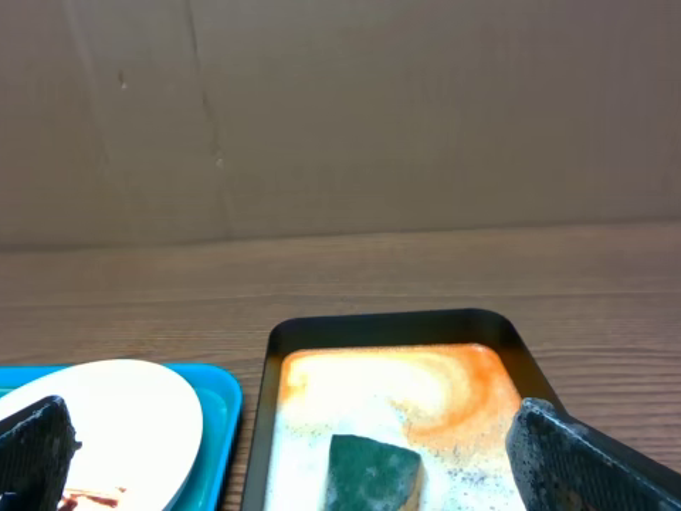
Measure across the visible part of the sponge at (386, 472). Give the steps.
Physical span: about 5.1 cm
Edge pixels: (328, 472), (420, 472)
Apparent span = 420 - 328 = 92 px
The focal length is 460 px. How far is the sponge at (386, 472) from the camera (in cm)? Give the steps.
Depth = focal length * physical span / apparent span = 460 * 5.1 / 92 = 25.5 cm
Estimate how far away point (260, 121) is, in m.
0.567
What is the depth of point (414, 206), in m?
0.596
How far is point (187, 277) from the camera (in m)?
0.566
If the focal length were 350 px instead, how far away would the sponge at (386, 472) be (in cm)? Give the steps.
Depth = focal length * physical span / apparent span = 350 * 5.1 / 92 = 19.4 cm
